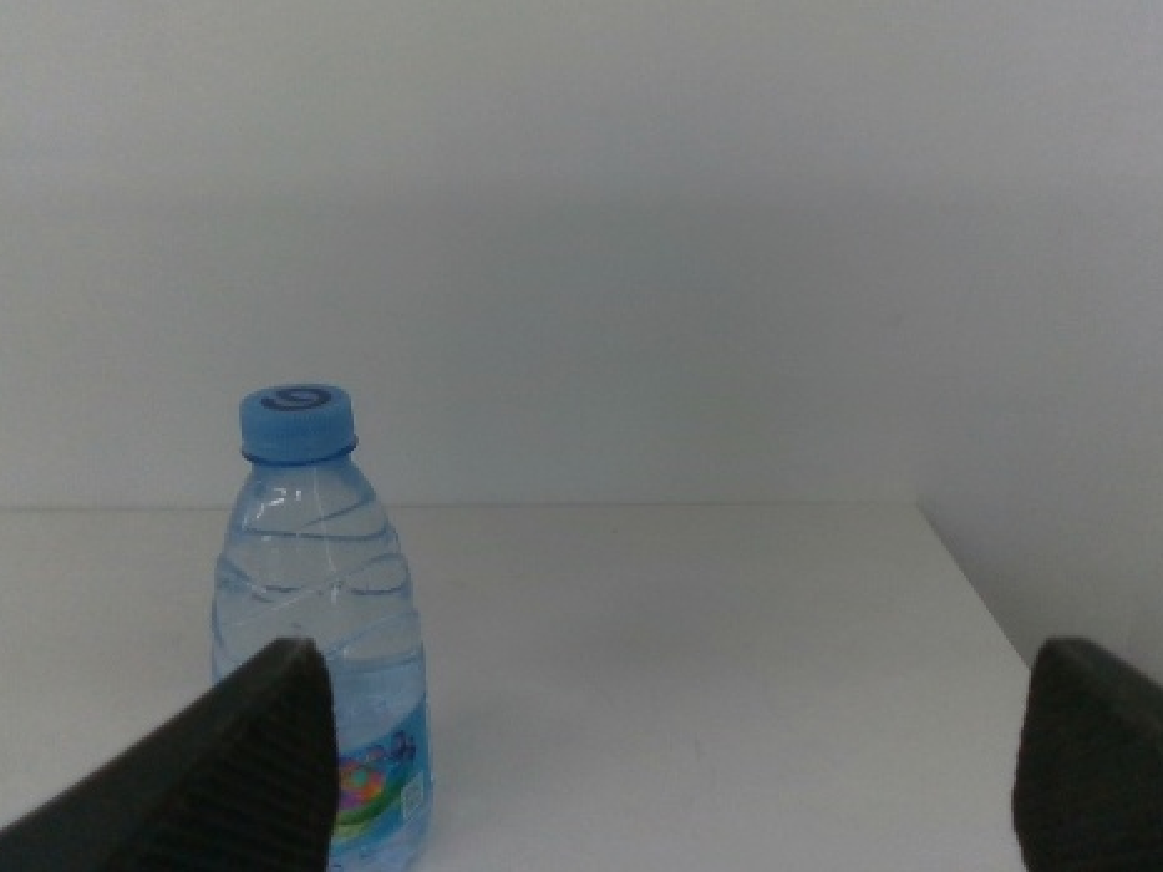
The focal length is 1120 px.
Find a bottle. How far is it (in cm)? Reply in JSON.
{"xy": [312, 569], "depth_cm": 32.2}
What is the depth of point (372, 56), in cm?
55.4
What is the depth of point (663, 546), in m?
0.604
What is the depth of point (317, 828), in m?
0.113
